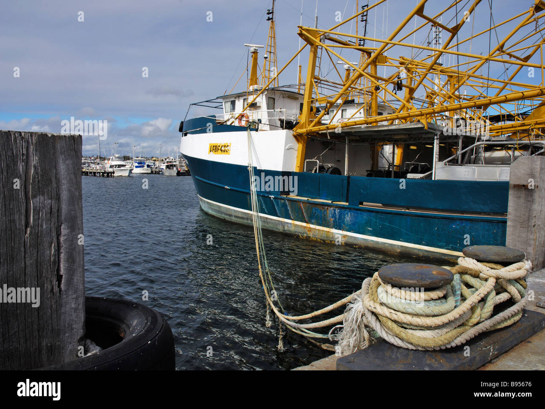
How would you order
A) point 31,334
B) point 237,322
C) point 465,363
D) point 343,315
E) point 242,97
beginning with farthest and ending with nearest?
point 242,97 → point 237,322 → point 343,315 → point 465,363 → point 31,334

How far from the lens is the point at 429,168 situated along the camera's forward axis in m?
15.6

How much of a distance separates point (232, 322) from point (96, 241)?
8756 millimetres

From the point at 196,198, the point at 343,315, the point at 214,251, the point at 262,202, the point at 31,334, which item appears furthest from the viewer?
the point at 196,198

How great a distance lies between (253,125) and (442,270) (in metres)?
12.2

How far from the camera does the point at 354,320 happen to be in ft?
9.64

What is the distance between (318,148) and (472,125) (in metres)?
5.89

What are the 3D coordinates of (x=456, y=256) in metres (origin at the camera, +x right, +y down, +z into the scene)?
(4.76, 1.34, 9.49)

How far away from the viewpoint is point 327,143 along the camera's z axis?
1525cm

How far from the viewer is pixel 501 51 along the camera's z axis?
11.2 meters

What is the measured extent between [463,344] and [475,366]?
172 millimetres

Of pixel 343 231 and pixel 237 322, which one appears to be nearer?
pixel 237 322

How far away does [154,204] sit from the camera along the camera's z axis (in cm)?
2533

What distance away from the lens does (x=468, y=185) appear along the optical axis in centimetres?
926

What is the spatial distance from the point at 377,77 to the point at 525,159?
7674 millimetres

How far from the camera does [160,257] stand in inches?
434

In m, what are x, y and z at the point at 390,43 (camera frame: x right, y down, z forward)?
(3.28, -4.49, 10.22)

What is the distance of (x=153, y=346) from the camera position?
2291 millimetres

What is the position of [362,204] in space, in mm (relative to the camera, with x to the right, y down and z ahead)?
(2771, -14, 11306)

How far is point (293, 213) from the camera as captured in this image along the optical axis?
12.9 m

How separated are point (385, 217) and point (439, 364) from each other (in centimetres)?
851

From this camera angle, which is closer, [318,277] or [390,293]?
[390,293]

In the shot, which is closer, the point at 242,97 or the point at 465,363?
the point at 465,363
